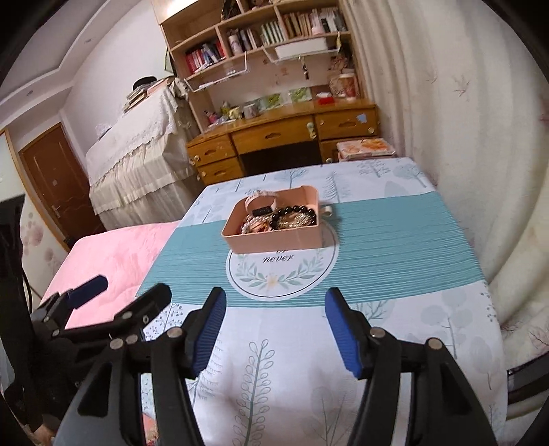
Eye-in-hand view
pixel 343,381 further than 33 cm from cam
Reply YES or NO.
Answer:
NO
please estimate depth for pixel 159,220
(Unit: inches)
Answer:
62.0 in
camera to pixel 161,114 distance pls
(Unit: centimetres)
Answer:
113.0 cm
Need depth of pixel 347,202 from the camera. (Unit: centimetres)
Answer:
41.4 cm
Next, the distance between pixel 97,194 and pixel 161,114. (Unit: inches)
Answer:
49.1 in
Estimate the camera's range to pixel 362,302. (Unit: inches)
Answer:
10.0 in
